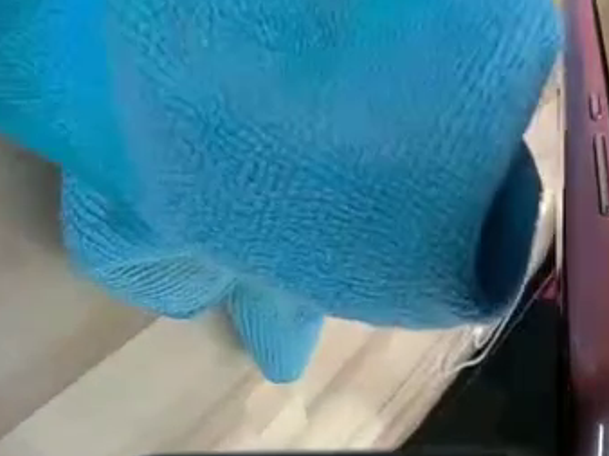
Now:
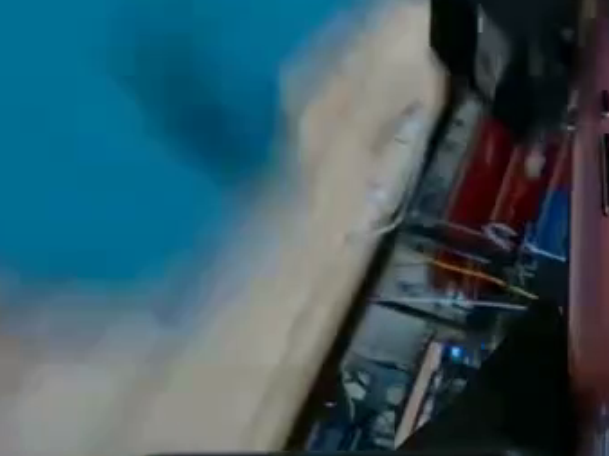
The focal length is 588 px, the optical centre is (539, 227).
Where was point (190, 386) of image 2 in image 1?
out of view
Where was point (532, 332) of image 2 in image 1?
on the gripper
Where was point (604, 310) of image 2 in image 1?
on the gripper
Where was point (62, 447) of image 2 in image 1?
out of view
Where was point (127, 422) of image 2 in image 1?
out of view
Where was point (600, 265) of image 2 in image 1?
on the gripper
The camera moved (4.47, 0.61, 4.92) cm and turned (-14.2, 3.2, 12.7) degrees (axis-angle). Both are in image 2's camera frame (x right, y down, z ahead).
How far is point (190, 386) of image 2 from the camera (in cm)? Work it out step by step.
Same point in image 1: out of view, so can't triangulate
Depth by eye ~ 32.2 cm
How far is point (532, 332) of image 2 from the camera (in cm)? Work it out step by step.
Same point in image 1: it moves with the camera, so can't triangulate
Depth by eye ~ 8.7 cm
